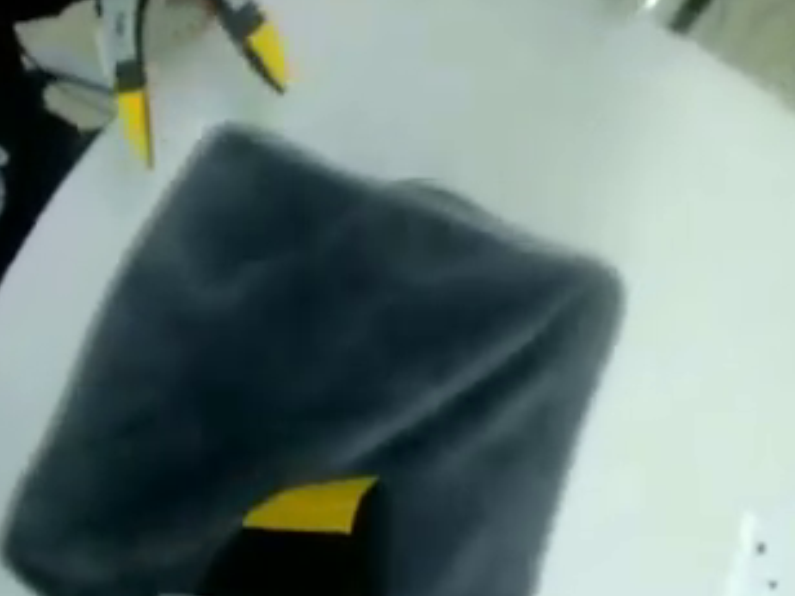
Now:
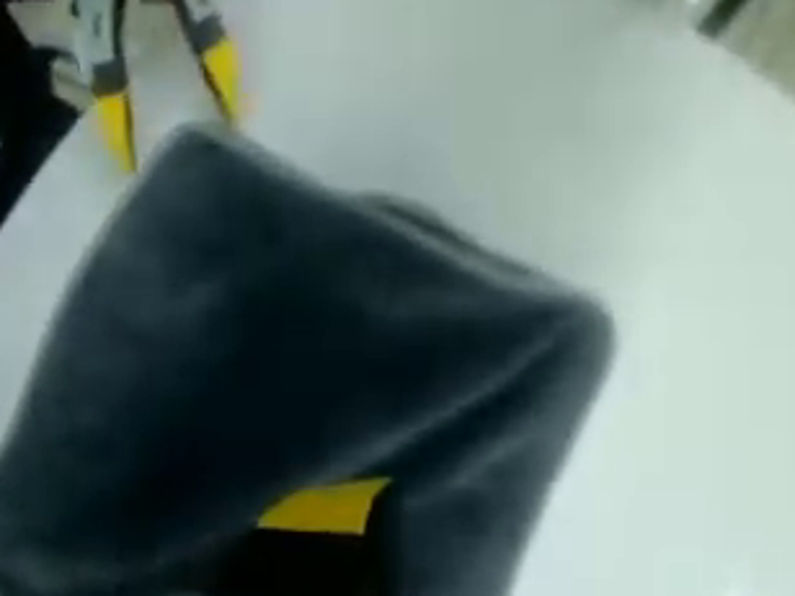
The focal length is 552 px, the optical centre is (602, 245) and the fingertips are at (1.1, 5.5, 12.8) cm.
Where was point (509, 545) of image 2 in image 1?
[548, 492]
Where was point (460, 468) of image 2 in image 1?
[500, 420]
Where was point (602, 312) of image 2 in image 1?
[612, 277]
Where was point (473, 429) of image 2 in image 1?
[509, 384]
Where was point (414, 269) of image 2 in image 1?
[447, 242]
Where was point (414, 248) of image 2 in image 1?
[446, 224]
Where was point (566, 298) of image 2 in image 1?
[581, 262]
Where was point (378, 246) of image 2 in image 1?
[413, 223]
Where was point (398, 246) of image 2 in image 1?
[432, 222]
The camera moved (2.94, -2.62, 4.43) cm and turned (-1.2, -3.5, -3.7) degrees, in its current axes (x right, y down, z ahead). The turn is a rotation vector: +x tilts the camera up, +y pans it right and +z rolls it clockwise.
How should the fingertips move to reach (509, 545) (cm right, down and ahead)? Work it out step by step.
Match in image 1: (548, 492)
Lens distortion: too large to triangulate
Depth by eye ≈ 27.2 cm
Right of the camera ≈ -5.2 cm
Down from the camera ≈ 16.7 cm
From the fingertips = (right, down, depth) − fingertips = (-5.2, 16.7, 27.2) − (1.1, 5.5, 12.8) = (-6.3, 11.2, 14.4) cm
Between the fingers? no
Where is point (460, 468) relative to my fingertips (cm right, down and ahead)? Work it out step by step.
Match in image 1: (500, 420)
Lens distortion: too large to triangulate
Depth by eye ≈ 27.8 cm
Right of the camera ≈ -7.8 cm
Down from the camera ≈ 12.2 cm
From the fingertips = (right, down, depth) − fingertips = (-7.8, 12.2, 27.8) − (1.1, 5.5, 12.8) = (-8.9, 6.7, 15.0) cm
Between the fingers? no
